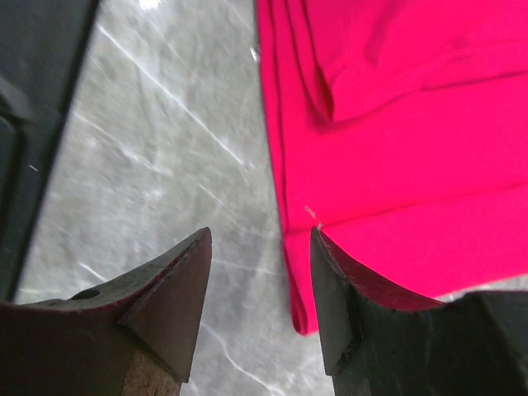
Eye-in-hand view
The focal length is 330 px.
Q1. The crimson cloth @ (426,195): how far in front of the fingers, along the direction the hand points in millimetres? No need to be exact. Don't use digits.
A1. fifty-two millimetres

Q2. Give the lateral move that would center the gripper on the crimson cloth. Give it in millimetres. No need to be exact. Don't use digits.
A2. right: one hundred four millimetres

